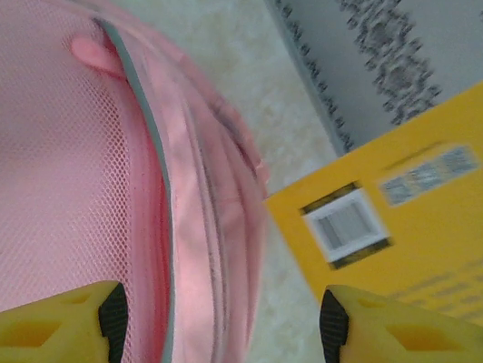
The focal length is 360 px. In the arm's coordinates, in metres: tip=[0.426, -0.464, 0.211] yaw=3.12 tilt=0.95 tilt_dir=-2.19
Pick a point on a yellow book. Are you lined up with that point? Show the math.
Yellow book: pixel (407, 219)
Spot straight below the gripper: (101, 288)
Error right in the image ≈ 0.124 m
Error up in the image ≈ 0.034 m
Image right, in the arm's axes = (cos(yaw), sin(yaw)) = (cos(3.12), sin(3.12)) = (-1.000, 0.022)
Image up, in the arm's axes = (-sin(yaw), cos(yaw)) = (-0.022, -1.000)
Move = error right × image right + error up × image up = 0.124 × (-1.000, 0.022) + 0.034 × (-0.022, -1.000) = (-0.125, -0.031) m
Goal = tip + move = (0.426, -0.464) + (-0.125, -0.031) = (0.301, -0.495) m
Length of the move = √((-0.125)² + (-0.031)²) = 0.129 m
Lined up (within 0.02 m)? 0.129 ≥ 0.02, so no
